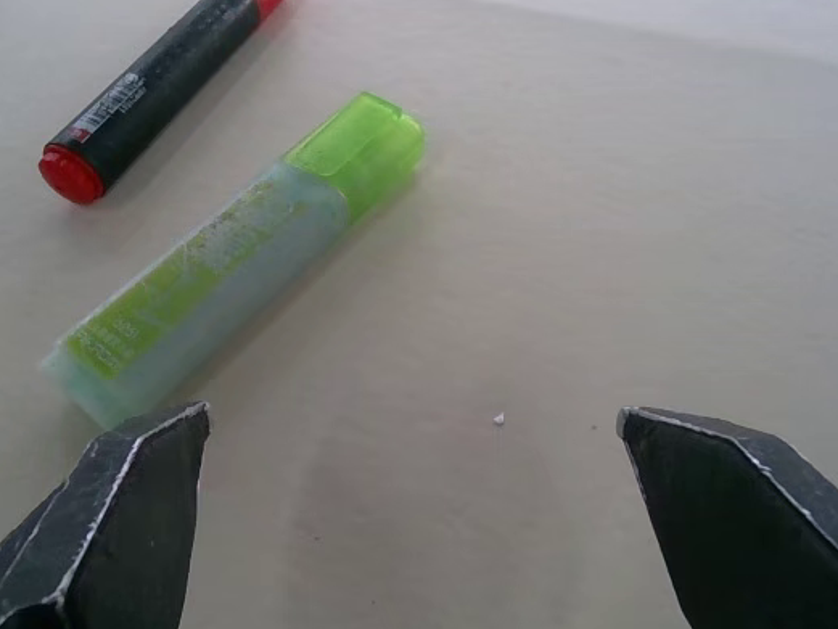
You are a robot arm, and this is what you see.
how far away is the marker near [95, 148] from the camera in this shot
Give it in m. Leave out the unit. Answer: 0.17
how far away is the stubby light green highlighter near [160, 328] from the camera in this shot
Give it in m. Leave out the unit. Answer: 0.14
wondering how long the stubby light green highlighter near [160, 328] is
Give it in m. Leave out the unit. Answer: 0.11
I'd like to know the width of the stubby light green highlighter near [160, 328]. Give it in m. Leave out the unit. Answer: 0.02
